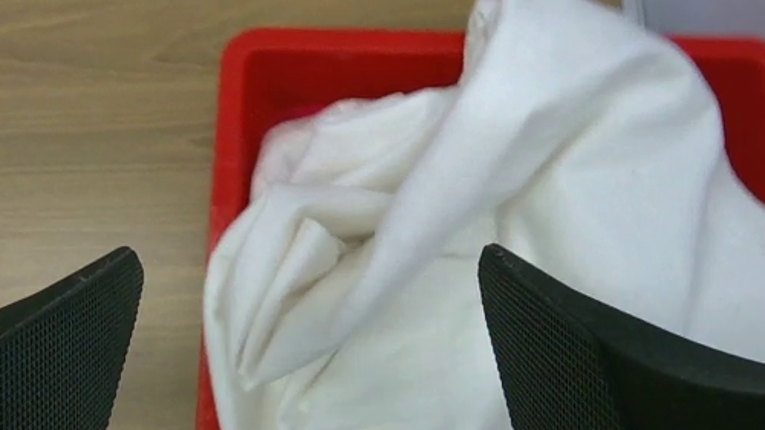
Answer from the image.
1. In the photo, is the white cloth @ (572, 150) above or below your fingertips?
The white cloth @ (572, 150) appears above the fingertips in the photo.
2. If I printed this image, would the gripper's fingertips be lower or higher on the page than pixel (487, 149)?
The gripper's fingertips are lower in the image.
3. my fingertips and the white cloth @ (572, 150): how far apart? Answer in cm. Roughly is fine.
14 centimetres, roughly.
